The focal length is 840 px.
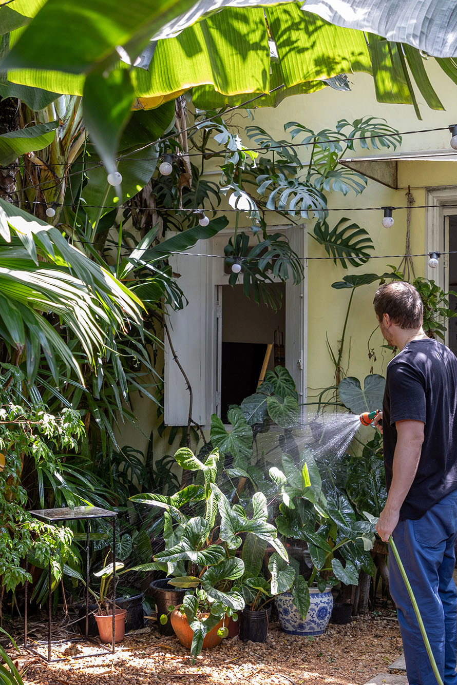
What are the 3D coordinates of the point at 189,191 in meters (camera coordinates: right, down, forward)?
(-0.29, -1.12, 6.28)

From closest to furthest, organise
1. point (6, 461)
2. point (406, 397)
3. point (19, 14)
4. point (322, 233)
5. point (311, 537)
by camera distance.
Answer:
point (19, 14), point (406, 397), point (6, 461), point (311, 537), point (322, 233)

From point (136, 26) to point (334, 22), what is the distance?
1157 mm

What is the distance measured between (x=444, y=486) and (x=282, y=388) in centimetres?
234

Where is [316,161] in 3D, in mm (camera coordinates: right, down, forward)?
(571, -1178, 5492)

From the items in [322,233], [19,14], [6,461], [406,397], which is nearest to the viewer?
[19,14]

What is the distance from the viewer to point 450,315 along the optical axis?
5.42 m

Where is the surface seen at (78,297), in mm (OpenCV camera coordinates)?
(-431, -128, 2431)

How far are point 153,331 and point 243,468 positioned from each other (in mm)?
1881

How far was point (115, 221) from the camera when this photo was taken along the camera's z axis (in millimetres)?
5371

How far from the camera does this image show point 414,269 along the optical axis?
18.9ft

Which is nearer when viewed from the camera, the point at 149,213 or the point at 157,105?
the point at 157,105

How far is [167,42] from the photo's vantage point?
2.79 metres

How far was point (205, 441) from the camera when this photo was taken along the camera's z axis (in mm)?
5809

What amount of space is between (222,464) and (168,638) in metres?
1.11

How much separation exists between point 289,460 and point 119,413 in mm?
1232

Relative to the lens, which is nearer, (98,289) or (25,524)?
(98,289)

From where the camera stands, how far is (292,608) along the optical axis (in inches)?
179

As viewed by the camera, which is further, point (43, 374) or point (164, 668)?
point (43, 374)

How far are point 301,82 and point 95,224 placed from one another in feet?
5.69

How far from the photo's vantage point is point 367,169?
18.2ft

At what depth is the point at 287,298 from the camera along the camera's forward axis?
6.26 m

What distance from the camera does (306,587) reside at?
172 inches
